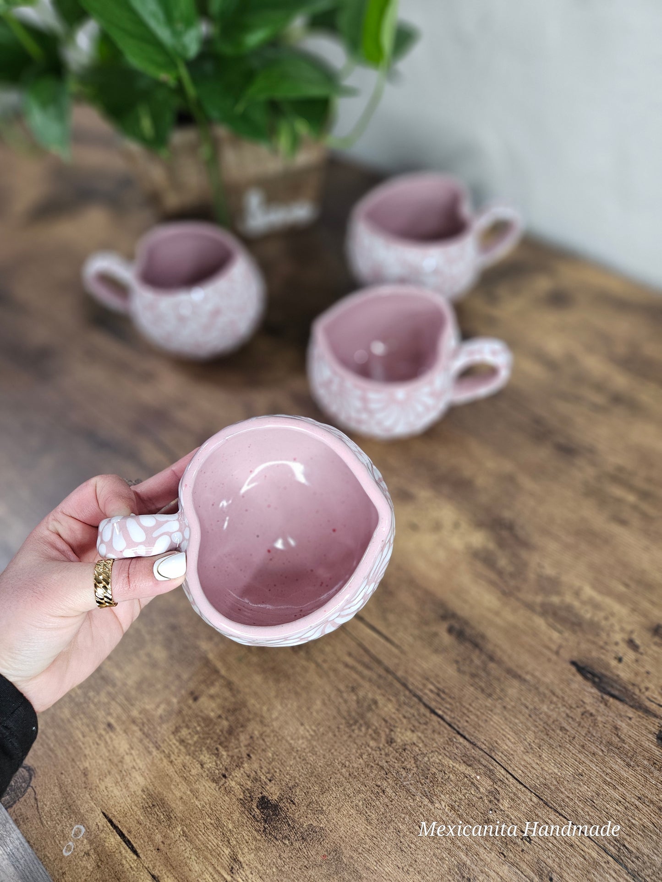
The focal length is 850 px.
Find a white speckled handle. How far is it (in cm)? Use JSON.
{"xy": [141, 535], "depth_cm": 38.5}
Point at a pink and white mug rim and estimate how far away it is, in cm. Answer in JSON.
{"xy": [378, 291], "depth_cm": 54.0}
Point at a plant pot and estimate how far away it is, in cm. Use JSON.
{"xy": [242, 175], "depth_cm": 65.0}
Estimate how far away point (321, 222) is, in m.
0.71
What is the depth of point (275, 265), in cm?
66.7
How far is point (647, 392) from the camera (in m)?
0.55
